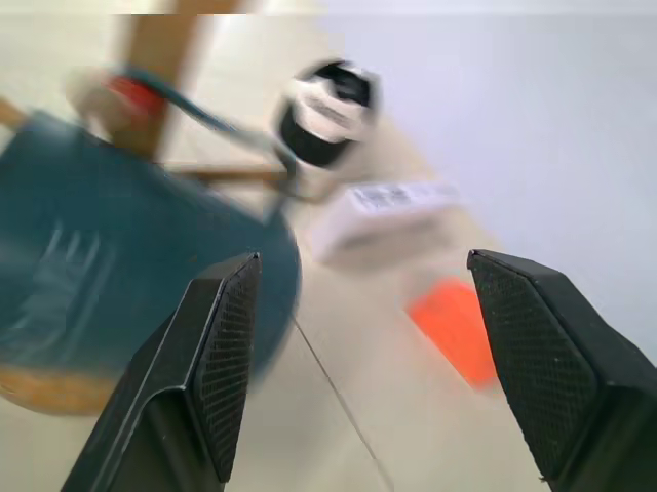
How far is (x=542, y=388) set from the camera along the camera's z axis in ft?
0.229

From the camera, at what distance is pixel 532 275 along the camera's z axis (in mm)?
77

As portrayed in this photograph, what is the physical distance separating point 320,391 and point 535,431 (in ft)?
0.821

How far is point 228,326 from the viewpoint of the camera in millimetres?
74

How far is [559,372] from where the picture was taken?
6.5 centimetres

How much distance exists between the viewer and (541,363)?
0.229 feet

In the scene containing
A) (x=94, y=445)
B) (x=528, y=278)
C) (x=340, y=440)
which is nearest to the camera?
(x=94, y=445)

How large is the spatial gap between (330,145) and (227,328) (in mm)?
324

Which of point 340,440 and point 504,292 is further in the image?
point 340,440

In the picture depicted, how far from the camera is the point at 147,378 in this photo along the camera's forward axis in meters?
0.058

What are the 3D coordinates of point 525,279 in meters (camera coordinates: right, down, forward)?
(0.038, 0.006, 0.076)

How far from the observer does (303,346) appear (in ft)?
1.062

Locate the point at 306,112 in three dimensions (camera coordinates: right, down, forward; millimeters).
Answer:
(-15, -121, 365)

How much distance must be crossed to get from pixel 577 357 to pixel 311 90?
13.64 inches

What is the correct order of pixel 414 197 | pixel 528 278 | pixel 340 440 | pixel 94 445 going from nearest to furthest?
pixel 94 445
pixel 528 278
pixel 340 440
pixel 414 197

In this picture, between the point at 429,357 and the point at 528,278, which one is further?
the point at 429,357

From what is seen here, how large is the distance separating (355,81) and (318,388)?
28.7 cm

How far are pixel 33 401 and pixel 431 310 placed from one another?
0.307m

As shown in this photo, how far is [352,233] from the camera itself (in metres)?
0.348

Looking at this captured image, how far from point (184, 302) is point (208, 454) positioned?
25 mm

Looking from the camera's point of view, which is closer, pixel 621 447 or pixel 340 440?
pixel 621 447

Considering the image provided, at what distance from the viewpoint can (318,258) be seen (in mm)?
380

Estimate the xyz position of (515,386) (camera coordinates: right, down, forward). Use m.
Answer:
(0.038, 0.028, 0.079)
